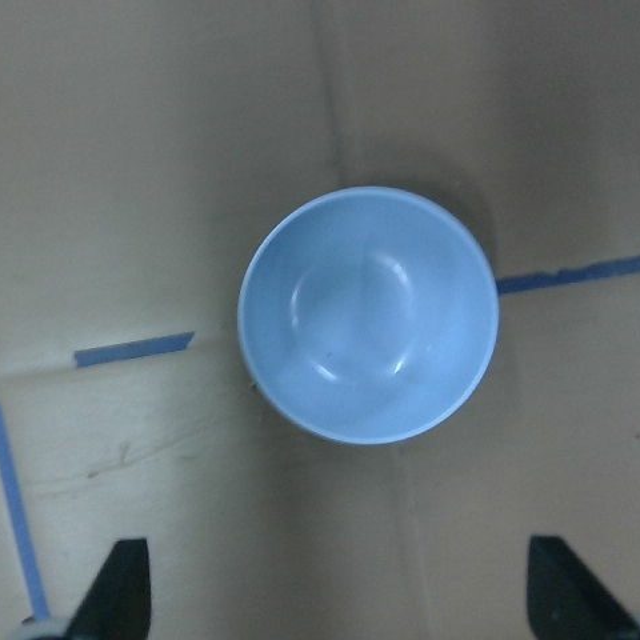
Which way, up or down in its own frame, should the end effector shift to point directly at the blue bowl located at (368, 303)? In the gripper frame, the vertical direction toward the blue bowl located at (368, 303) is up.
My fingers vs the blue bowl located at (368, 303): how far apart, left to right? It's 32 mm right.
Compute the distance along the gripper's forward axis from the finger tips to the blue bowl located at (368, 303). The blue bowl located at (368, 303) is 212 mm ahead.
